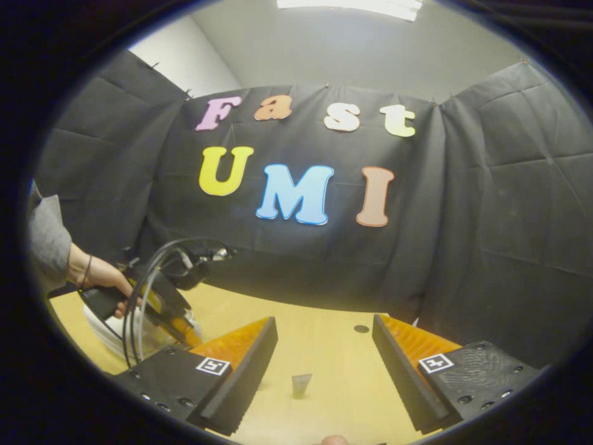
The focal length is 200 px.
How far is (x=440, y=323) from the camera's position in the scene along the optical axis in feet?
1.755

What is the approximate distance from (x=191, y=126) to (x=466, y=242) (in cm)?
170.6

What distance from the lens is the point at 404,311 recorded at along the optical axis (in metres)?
0.761

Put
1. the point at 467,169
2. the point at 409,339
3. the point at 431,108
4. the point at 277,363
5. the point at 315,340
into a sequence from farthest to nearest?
the point at 431,108 → the point at 467,169 → the point at 315,340 → the point at 277,363 → the point at 409,339

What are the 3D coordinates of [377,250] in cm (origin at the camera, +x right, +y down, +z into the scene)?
(36.5, 14.1, 82.0)

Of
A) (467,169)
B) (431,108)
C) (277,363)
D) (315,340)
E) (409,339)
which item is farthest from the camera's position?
(431,108)

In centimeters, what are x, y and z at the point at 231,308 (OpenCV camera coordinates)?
(-24.2, 34.0, 60.7)

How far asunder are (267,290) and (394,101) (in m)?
1.398

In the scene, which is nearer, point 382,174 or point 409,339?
point 409,339

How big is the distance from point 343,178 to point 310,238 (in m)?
0.349

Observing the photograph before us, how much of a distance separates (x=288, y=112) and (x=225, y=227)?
79.0 cm

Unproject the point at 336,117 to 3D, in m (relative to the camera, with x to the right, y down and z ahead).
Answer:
(0.200, -0.660, 0.915)

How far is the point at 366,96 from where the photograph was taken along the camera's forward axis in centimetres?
89.1

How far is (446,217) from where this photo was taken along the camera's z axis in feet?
2.286

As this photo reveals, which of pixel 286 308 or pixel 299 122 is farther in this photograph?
pixel 299 122

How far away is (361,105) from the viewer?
2.933 feet

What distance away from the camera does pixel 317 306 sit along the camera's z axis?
845mm

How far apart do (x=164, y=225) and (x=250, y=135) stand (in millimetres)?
778

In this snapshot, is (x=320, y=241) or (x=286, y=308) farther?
(x=320, y=241)

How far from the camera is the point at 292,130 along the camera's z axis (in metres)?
0.943

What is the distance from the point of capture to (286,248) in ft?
2.909

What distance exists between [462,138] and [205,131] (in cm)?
146.0

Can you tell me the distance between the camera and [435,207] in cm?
75.0
